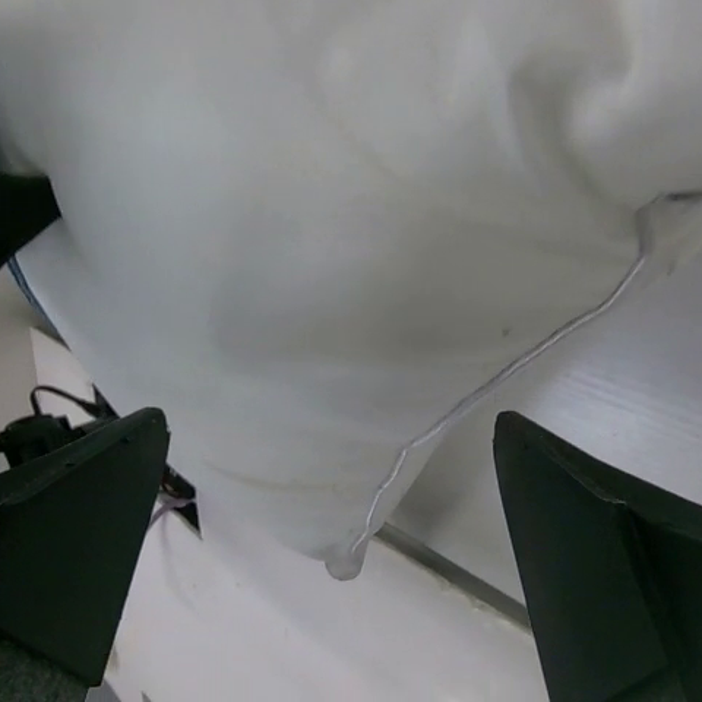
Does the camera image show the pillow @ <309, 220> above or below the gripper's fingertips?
In the camera image, the pillow @ <309, 220> is above the gripper's fingertips.
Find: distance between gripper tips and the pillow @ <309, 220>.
Around 6.5 cm to the pillow @ <309, 220>.
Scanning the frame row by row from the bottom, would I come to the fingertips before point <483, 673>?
No.
